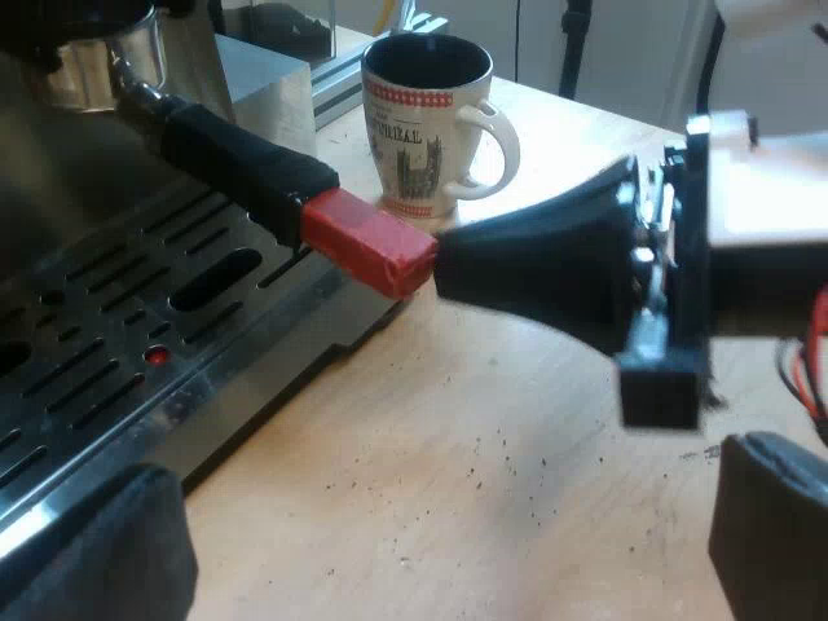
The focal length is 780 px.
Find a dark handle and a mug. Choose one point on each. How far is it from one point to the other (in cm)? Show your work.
Dark handle: at (272, 180), depth ≈ 28.5 cm
Mug: at (415, 142), depth ≈ 48.9 cm
Offset in the image plane ≈ 8.0 cm
Depth offset = 48.9 - 28.5 = 20.4 cm
Distance = √(offset in the image plane² + depth offset²) = √(8.0² + 20.4²) = 21.9 cm
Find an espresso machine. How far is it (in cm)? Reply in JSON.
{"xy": [162, 324], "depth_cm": 36.9}
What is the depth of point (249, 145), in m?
0.296
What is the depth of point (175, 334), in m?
0.364
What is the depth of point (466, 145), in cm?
49.7
